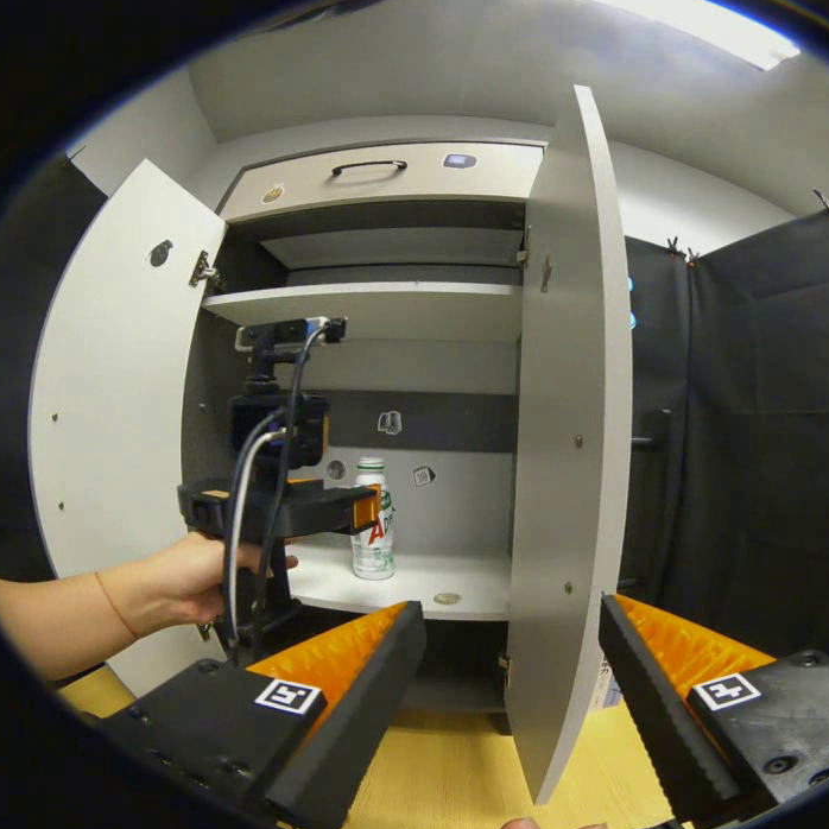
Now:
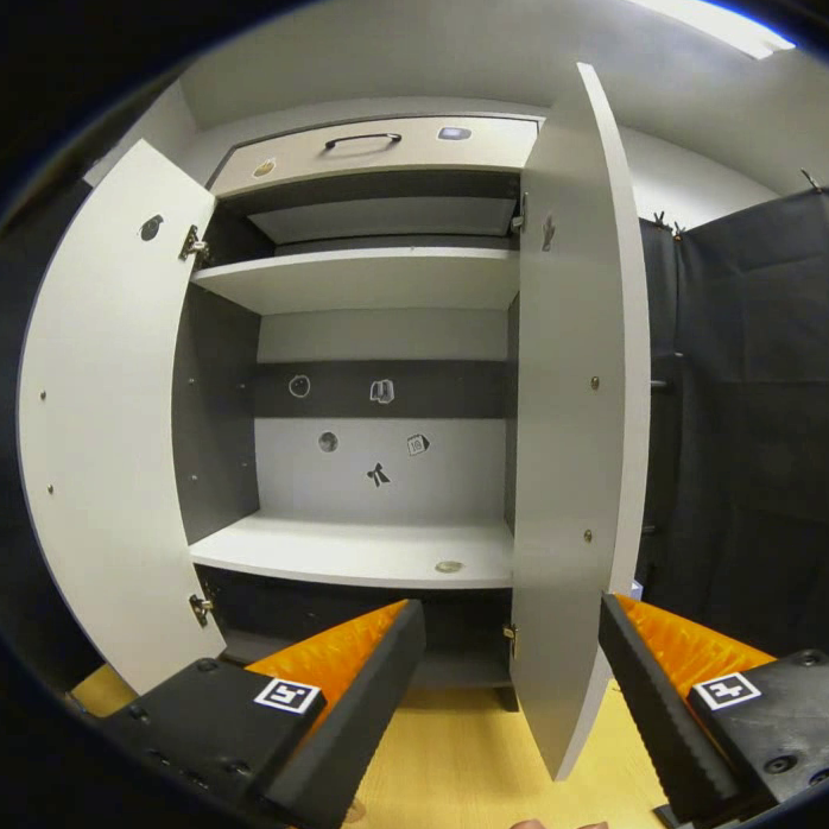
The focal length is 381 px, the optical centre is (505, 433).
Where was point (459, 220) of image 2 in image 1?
[468, 252]
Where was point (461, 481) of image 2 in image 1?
[464, 513]
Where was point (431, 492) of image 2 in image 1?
[435, 523]
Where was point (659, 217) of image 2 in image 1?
[673, 243]
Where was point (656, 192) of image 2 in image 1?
[671, 217]
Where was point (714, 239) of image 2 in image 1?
[727, 265]
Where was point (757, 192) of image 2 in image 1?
[771, 215]
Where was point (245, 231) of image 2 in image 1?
[257, 257]
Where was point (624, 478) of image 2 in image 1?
[599, 540]
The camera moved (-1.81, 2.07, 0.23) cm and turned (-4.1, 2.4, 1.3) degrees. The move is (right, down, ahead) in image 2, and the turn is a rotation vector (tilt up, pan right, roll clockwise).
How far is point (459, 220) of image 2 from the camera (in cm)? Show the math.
Match in image 1: (468, 252)
Lens distortion: too large to triangulate
Estimated depth ≈ 59.3 cm
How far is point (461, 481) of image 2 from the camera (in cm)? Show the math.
Match in image 1: (464, 513)
Lens distortion: too large to triangulate
Estimated depth ≈ 73.5 cm
